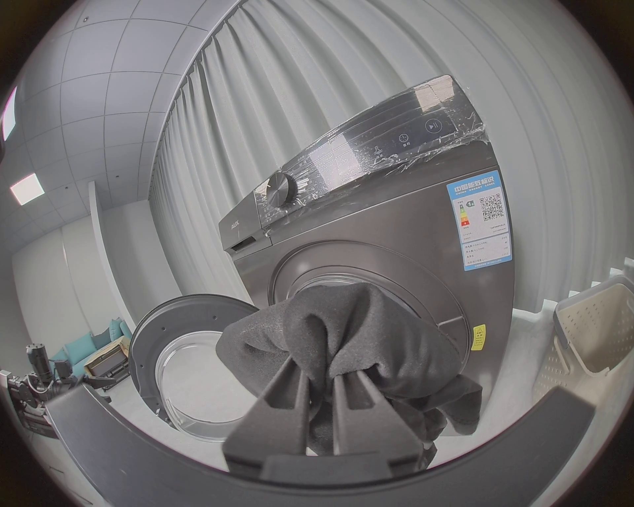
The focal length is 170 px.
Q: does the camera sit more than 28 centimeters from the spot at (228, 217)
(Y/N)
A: Y
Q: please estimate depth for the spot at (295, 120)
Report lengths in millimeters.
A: 753 millimeters.
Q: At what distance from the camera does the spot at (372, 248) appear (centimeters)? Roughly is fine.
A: Maybe 25 centimeters.
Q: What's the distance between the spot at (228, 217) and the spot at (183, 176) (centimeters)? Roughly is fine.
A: Just about 189 centimeters.
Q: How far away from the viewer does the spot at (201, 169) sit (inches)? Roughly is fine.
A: 50 inches, roughly.
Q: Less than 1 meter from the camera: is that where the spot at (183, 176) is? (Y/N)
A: N
